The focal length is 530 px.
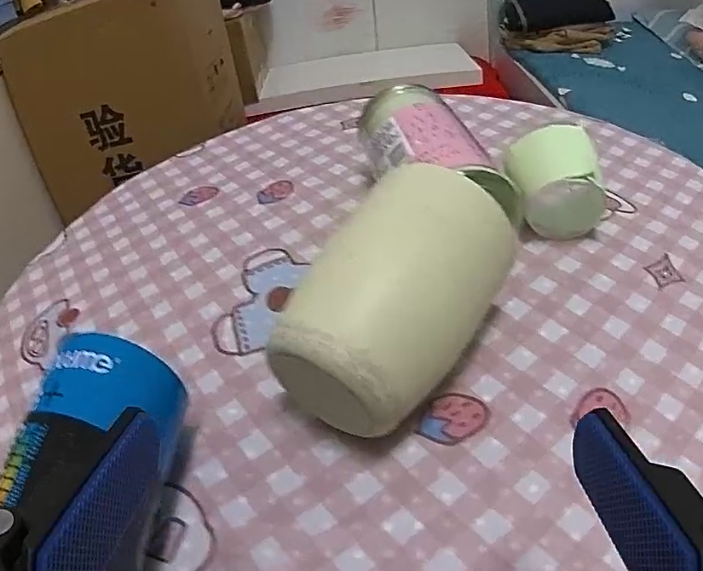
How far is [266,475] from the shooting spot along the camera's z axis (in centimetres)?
21.9

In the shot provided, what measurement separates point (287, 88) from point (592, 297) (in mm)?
1382

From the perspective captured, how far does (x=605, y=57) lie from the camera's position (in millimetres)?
1305

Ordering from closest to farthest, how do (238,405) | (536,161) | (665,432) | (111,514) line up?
(111,514)
(665,432)
(238,405)
(536,161)

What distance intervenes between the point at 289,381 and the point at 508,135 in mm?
305

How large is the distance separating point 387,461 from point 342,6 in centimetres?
165.0

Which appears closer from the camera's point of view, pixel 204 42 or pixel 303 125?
pixel 303 125

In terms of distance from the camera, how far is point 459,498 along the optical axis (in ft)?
0.65

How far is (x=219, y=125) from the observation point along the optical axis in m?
1.08

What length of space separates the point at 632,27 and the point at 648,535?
196.6cm

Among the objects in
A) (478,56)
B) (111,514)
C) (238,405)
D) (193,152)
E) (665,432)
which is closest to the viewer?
(111,514)

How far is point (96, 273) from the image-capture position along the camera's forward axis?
35.2 centimetres

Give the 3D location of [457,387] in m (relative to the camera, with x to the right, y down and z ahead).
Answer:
(0.050, 0.048, 0.241)

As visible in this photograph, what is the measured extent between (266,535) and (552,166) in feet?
0.79

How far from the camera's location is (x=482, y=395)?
235 millimetres

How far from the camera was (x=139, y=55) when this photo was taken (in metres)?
0.91

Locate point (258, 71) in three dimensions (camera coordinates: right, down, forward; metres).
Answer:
(-0.279, -0.634, 1.450)

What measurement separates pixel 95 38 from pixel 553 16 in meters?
1.23

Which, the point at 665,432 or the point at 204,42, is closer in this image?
the point at 665,432

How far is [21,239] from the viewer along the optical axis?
40.09 inches

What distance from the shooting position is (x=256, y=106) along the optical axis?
1.42 m

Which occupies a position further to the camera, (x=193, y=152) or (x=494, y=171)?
(x=193, y=152)

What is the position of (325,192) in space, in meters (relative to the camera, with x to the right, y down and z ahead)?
(-0.020, -0.069, 0.386)
